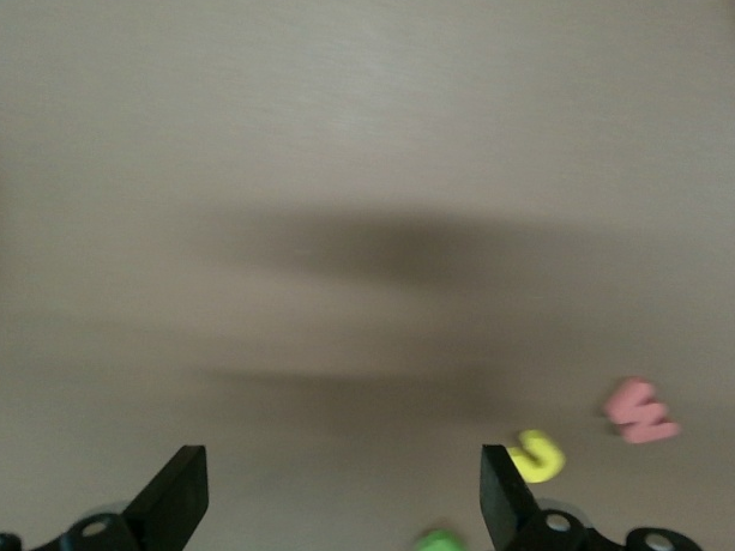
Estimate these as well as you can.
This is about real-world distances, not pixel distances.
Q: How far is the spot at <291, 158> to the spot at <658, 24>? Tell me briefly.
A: ~16.8 cm
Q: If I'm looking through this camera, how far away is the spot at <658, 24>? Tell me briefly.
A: Depth: 19.5 cm.
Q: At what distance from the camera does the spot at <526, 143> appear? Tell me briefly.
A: I'd say 20.9 cm.
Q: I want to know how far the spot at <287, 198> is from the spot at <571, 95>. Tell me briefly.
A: Estimated: 13.6 cm.
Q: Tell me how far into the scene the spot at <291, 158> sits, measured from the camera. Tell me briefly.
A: Its depth is about 21.5 cm.
